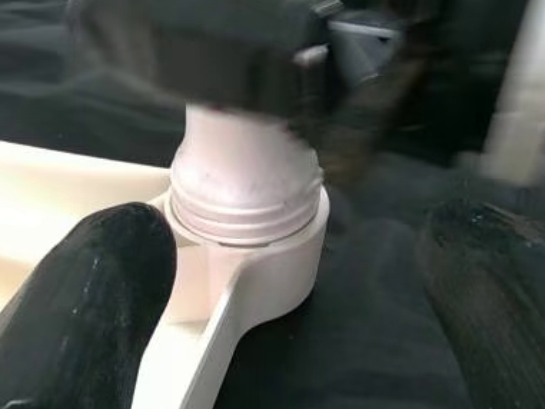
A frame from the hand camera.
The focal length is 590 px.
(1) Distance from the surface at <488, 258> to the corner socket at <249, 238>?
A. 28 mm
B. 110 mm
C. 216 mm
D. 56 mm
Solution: B.
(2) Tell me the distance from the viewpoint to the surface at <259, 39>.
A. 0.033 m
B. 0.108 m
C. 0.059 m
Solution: B.
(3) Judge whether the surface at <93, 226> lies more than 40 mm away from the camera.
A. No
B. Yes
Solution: B.
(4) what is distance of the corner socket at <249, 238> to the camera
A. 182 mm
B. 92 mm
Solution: A.
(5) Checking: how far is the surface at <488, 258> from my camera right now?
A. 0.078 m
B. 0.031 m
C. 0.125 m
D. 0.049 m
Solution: A.
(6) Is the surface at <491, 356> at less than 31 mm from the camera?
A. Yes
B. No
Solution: B.
